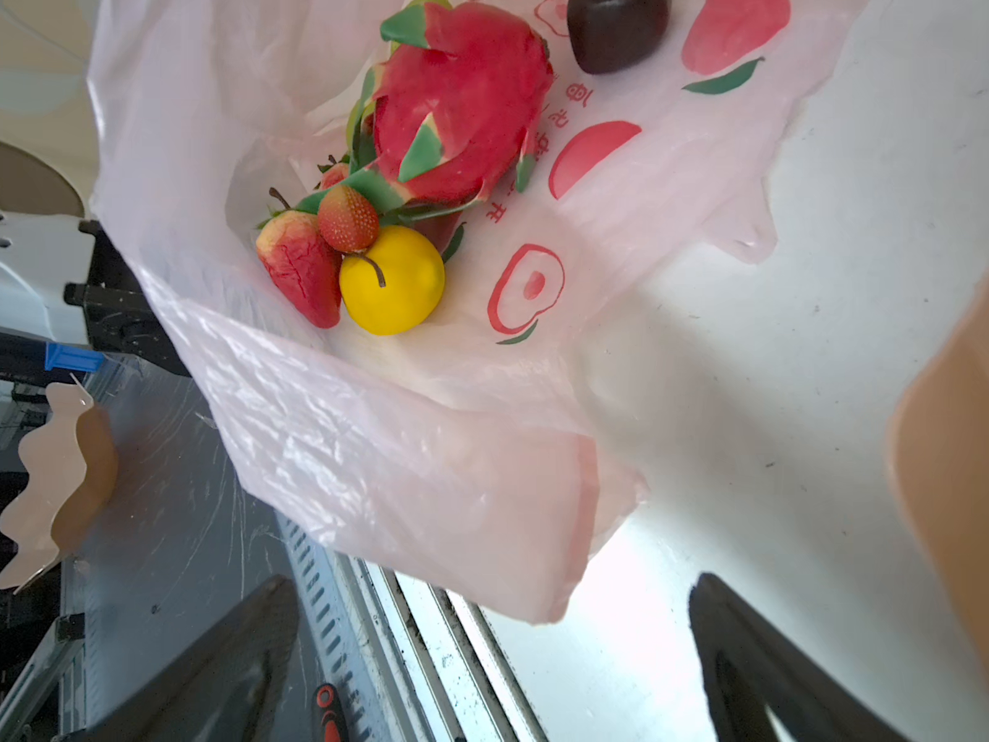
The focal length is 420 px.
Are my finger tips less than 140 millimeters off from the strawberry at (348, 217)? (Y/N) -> N
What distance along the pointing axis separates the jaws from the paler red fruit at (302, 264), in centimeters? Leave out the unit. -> 19.4
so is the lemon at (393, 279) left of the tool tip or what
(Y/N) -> Y
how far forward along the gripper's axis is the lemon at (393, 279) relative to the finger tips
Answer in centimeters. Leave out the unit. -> 19.1
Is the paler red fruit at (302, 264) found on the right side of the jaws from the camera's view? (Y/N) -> N
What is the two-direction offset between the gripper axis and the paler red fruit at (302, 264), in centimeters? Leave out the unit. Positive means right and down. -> -11.5, -2.5
